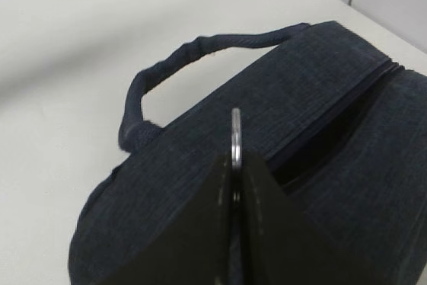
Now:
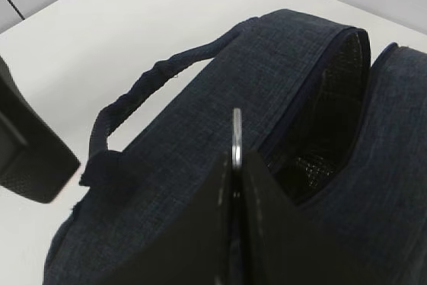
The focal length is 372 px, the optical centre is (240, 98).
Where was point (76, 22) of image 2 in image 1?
out of view
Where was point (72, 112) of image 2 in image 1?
[86, 71]
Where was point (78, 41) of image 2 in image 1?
[99, 2]
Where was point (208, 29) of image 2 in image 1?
[230, 15]
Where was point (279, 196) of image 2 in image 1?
on the gripper
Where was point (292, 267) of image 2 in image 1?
on the gripper
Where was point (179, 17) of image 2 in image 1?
out of view
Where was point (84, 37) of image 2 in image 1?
[106, 0]
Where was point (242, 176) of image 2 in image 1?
on the gripper
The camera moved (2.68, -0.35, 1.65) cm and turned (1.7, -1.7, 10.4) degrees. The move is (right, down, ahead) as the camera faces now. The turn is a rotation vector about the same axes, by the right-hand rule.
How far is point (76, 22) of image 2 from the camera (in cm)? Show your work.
Match in image 1: out of view, so can't triangulate
Depth by eye ≈ 63.8 cm
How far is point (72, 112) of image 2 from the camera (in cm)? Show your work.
Match in image 1: (86, 71)
Lens distortion: small
Corrected for the turn = (86, 71) rotated by (-1.7, 1.7, -10.4) degrees = (97, 109)
Parallax in x = 97 − 72 = 25 px
Pixels from centre = 97 − 240 = -143 px
Depth = (focal length × move right − pixels from centre × move ahead) / parallax = (372 × 2.68 − (-143) × 1.65) / 25 = (996.96 − (-235.95)) / 25 = 1232.91 / 25 = 49.3 cm
